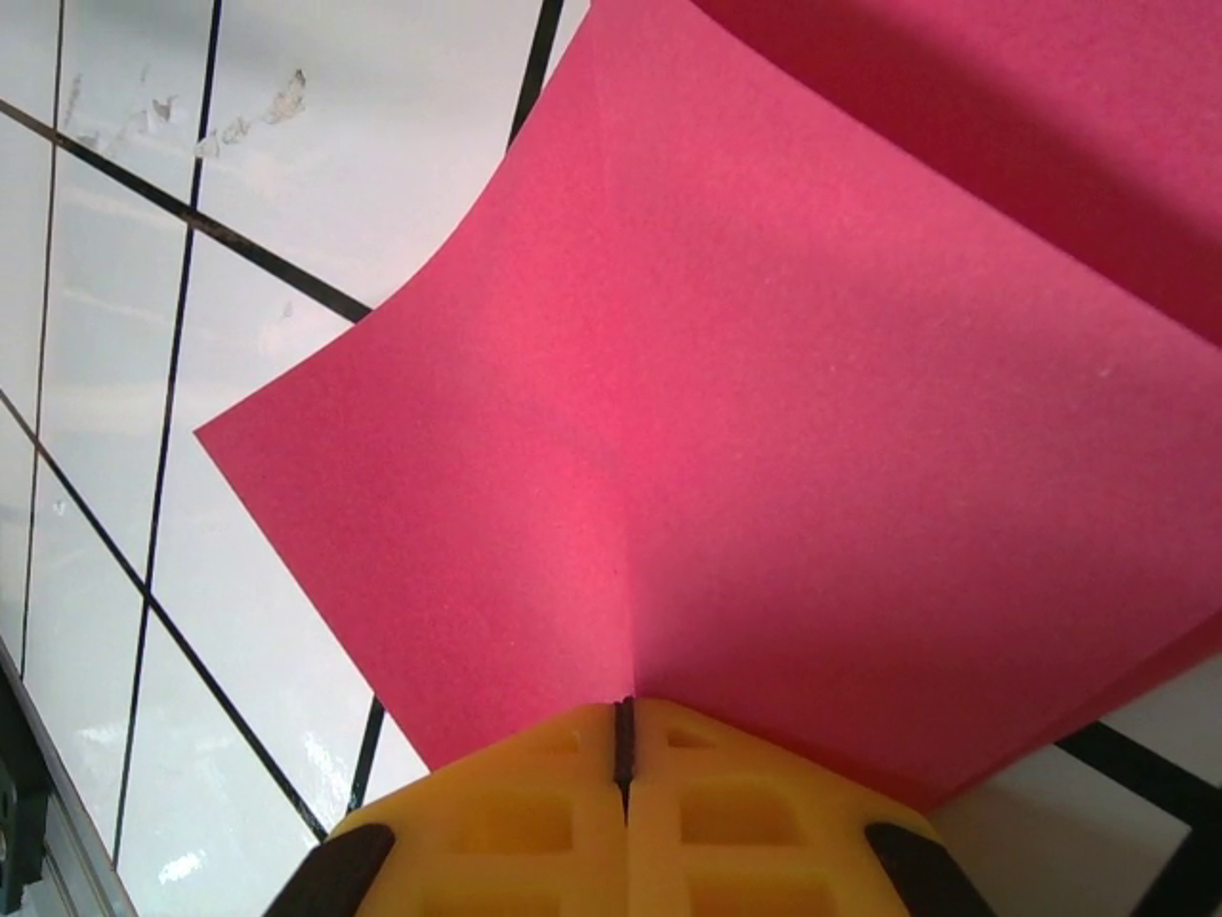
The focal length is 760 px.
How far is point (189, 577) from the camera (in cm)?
18.3
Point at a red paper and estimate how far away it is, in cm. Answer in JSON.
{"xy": [739, 425], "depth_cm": 7.7}
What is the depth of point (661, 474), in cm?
8.5
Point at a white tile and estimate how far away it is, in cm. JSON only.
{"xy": [214, 835], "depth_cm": 18.3}
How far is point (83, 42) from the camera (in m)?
0.20
